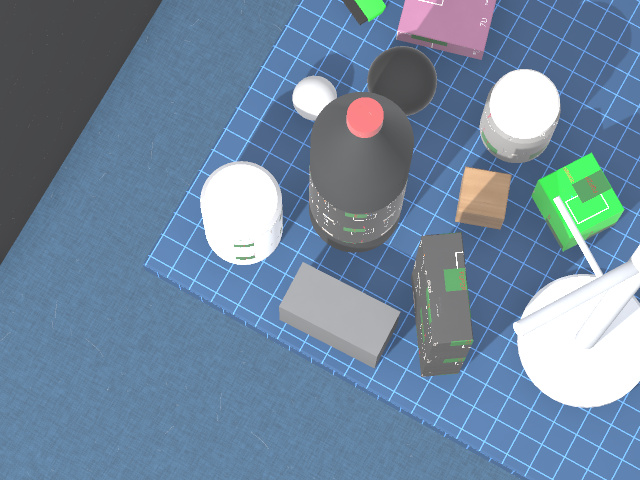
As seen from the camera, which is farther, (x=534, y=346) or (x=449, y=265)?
(x=534, y=346)

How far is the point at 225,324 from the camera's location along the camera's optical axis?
2838 mm

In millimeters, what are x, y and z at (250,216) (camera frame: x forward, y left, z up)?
(1882, 63, 21)

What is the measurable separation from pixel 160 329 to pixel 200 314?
58 mm

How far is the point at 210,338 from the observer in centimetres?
283.3

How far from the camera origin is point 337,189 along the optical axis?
1.78 meters

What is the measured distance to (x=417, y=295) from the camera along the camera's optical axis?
192.1 centimetres

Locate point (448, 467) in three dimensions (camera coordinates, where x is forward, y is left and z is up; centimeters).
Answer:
(279.7, -17.2, -30.4)

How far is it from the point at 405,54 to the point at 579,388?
35.3 centimetres

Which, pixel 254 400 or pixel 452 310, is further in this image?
pixel 254 400

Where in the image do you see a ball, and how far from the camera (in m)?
(313, 96), 1.979 m

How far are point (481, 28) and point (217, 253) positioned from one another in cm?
33.4

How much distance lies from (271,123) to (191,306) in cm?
86.0

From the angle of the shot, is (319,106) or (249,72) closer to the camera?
(319,106)

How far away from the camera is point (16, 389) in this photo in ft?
9.23

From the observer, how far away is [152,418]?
2808mm

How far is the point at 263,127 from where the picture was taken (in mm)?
2016

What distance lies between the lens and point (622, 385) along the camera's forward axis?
6.392 ft
